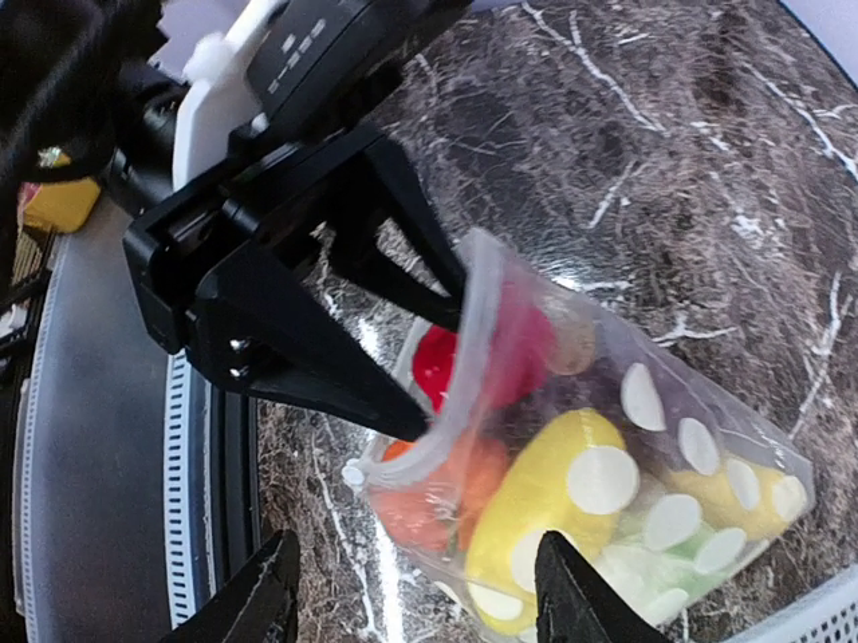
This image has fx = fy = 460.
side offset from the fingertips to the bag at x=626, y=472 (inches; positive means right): 3.4
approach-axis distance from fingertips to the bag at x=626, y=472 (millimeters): 64
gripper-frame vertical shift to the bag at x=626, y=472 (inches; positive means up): -1.6
